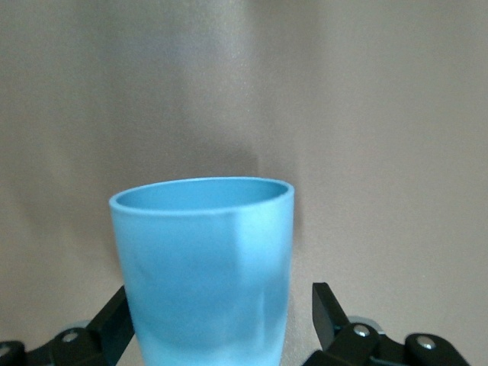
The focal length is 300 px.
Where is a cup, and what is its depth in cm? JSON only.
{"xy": [203, 243], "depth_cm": 10.2}
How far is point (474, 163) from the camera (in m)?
0.18
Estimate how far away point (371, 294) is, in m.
0.18
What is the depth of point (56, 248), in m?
0.16
